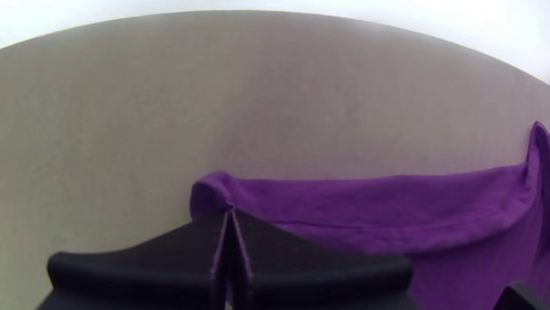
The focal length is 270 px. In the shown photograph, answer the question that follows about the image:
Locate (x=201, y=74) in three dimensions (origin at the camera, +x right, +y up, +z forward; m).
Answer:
(-0.040, 0.045, 0.141)

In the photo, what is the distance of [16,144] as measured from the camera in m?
0.11

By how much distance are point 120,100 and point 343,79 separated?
134 millimetres

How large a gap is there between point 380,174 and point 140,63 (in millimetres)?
158

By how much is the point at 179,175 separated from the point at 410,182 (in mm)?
137

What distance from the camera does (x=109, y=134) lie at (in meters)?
0.13

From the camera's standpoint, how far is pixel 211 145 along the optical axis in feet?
0.45

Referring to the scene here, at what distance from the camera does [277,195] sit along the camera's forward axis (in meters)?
0.14

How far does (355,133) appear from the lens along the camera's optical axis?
0.15 m

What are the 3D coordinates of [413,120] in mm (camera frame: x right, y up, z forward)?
(97, 23, 165)

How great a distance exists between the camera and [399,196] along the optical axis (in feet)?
0.49

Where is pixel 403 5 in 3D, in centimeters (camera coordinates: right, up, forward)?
(11.6, 12.4, 18.3)

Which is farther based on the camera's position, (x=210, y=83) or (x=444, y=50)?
(x=444, y=50)

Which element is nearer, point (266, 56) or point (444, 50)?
point (266, 56)

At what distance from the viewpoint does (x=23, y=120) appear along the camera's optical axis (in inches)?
4.50

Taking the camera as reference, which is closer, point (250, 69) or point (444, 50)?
point (250, 69)

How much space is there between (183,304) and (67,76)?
0.533 ft

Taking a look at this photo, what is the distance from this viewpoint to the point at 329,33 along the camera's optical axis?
6.31 inches

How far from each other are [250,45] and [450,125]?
159 mm

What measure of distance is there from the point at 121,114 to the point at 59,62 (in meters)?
0.07

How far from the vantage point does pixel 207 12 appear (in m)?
0.15
